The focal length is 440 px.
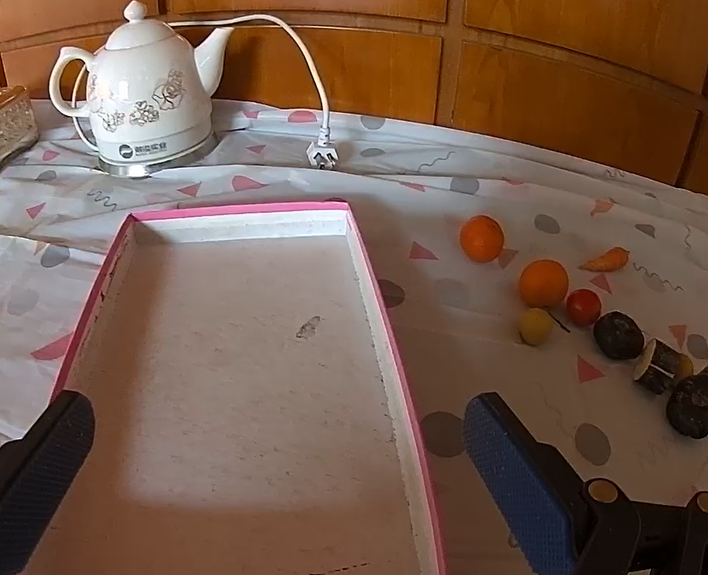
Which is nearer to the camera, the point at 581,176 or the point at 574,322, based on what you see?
the point at 574,322

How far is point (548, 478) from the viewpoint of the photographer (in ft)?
0.249

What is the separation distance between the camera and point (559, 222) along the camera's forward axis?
1.409 ft

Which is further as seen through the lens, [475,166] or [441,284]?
[475,166]

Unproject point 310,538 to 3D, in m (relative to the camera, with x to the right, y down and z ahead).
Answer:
(-0.016, 0.119, 0.184)

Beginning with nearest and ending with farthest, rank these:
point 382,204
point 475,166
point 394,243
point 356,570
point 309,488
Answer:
point 356,570
point 309,488
point 394,243
point 382,204
point 475,166

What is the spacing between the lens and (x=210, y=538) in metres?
0.177

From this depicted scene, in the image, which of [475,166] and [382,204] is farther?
[475,166]

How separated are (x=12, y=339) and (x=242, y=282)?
182mm

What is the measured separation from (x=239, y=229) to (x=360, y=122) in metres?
0.255

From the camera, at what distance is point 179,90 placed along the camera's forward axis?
16.28 inches

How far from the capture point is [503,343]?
0.988 feet

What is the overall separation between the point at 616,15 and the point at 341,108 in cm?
39.2

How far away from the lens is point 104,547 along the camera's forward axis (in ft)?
0.525

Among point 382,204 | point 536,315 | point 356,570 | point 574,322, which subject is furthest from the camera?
point 382,204

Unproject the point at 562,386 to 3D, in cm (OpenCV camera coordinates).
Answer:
(14.5, 6.8, 27.5)

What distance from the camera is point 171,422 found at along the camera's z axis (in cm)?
22.2

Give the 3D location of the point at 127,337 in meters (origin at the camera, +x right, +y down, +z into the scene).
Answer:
(-0.148, 0.035, 0.263)

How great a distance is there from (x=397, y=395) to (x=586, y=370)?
0.158 metres

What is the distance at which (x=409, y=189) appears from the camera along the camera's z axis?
0.419m

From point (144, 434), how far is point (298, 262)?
0.576ft

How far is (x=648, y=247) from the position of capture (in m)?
0.413

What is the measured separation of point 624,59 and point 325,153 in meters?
0.411
